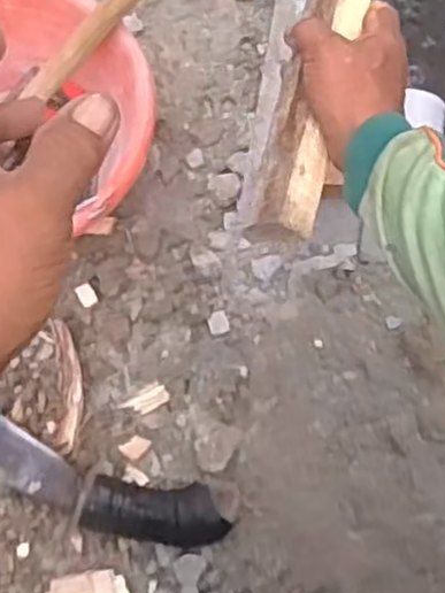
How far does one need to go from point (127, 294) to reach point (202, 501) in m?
0.20

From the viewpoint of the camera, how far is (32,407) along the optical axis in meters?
0.75

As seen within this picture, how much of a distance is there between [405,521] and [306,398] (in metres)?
0.13

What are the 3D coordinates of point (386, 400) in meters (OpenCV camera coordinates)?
(0.148, 0.091, 0.725)

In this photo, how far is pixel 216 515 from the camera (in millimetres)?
700

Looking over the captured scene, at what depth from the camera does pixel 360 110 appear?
0.49 meters

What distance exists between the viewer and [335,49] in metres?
0.50

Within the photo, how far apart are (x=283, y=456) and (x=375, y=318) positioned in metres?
0.15

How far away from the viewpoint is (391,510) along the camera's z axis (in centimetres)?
71.3

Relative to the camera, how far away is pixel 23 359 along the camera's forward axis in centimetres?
75.8

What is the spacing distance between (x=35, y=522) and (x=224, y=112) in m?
0.41

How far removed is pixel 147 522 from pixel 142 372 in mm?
129

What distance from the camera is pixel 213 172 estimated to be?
78.2 cm

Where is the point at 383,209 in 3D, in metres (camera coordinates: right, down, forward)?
(0.097, -0.052, 0.471)

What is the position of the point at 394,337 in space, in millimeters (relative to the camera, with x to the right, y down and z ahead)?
(158, 36, 730)

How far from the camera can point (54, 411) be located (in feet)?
2.46

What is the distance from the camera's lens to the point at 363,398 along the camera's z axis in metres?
0.73
